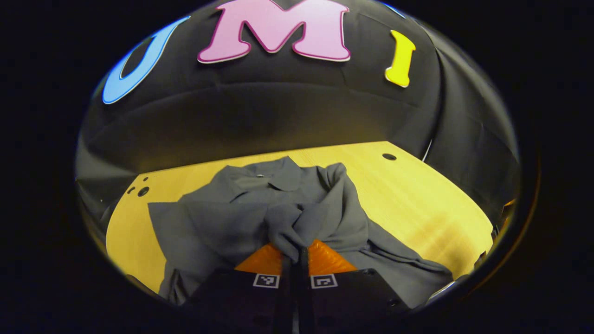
the bunched sleeve at pixel [287, 232] depth estimate: 12.2 cm.
camera-nearest of the yellow wooden table at pixel [417, 199] and the surface at [406, 166]: The yellow wooden table at pixel [417, 199].
closer: the grey collared shirt at pixel [222, 222] or the surface at [249, 187]: The grey collared shirt at pixel [222, 222].
the grey collared shirt at pixel [222, 222] → the bunched sleeve at pixel [287, 232] length: 11.7 cm.
deeper of the surface at [317, 248] and the surface at [274, 116]: The surface at [274, 116].
nearer item, the surface at [252, 274] vs the surface at [304, 105]: The surface at [252, 274].
